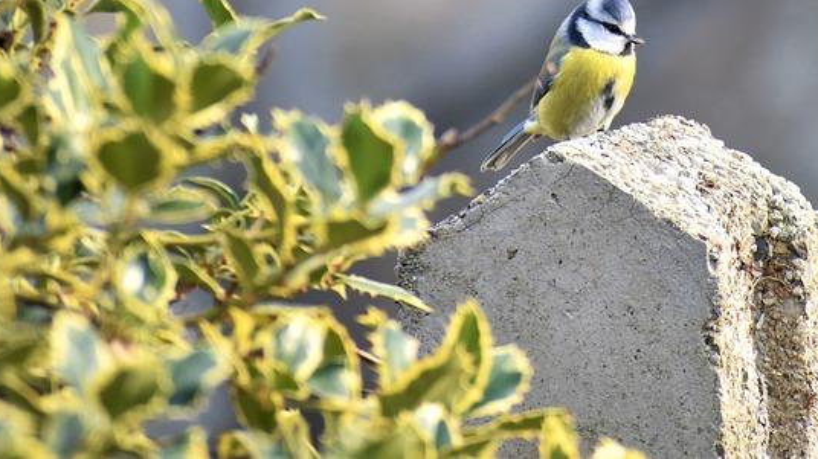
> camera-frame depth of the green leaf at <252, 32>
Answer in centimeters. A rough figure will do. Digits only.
126
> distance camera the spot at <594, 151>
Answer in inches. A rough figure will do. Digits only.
67
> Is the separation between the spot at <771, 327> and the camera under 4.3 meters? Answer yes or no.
Yes.
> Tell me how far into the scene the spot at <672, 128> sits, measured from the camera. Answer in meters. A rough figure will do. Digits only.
1.86
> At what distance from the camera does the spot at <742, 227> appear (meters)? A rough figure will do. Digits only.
1.79
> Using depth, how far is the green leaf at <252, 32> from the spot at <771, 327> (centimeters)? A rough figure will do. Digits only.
66
